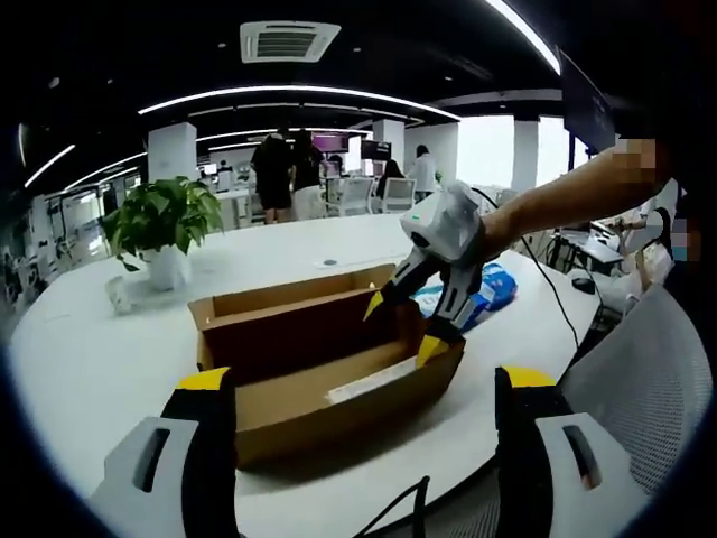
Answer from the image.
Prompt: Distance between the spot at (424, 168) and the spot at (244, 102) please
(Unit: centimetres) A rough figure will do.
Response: 400

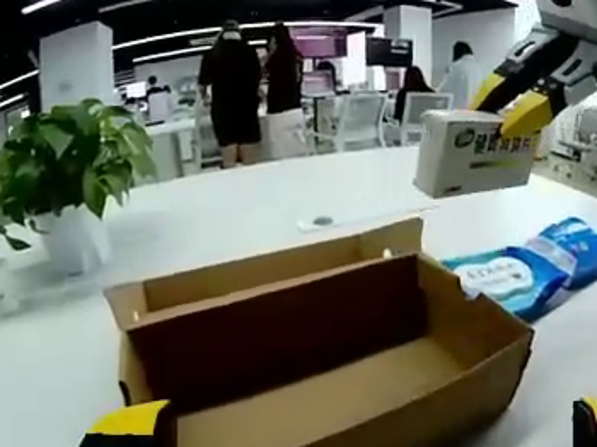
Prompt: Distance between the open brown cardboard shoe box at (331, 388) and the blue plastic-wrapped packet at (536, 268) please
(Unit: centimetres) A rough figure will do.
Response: 31

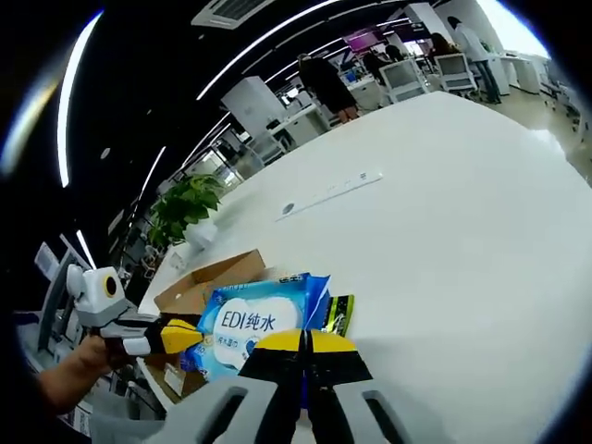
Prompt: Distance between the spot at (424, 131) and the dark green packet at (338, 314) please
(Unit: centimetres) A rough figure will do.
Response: 49

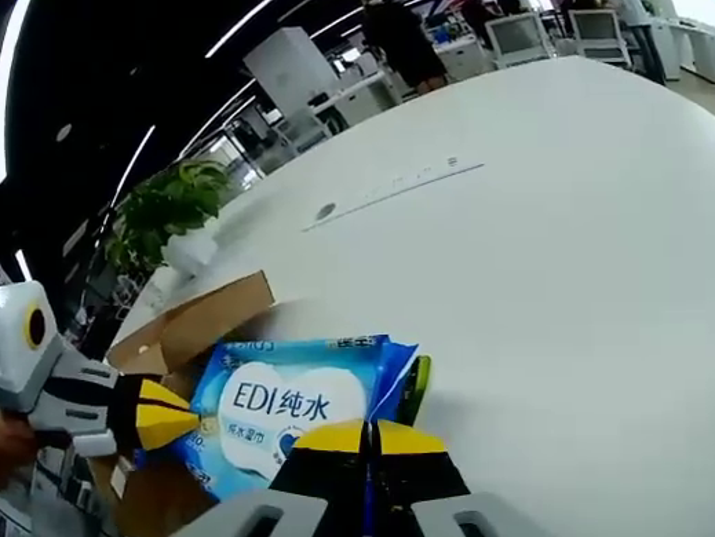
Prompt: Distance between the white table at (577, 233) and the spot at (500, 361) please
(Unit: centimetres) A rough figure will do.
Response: 12

